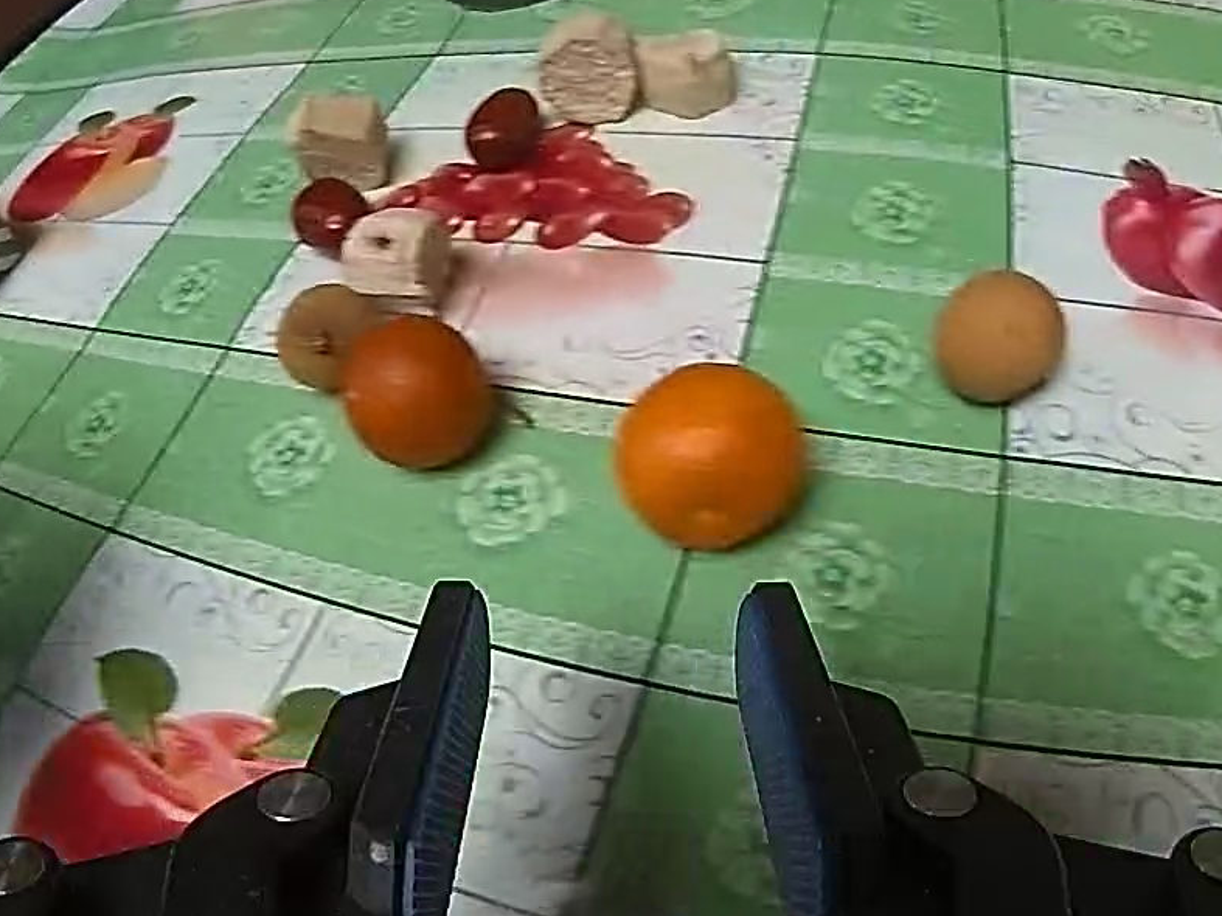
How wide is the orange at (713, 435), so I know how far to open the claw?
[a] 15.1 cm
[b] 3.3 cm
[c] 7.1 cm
b
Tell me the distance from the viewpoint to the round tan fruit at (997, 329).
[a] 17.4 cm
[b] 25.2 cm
a
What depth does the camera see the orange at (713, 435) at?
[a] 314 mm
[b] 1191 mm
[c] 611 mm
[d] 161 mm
d
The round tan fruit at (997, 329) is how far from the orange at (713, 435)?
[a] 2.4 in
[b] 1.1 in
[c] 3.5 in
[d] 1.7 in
a
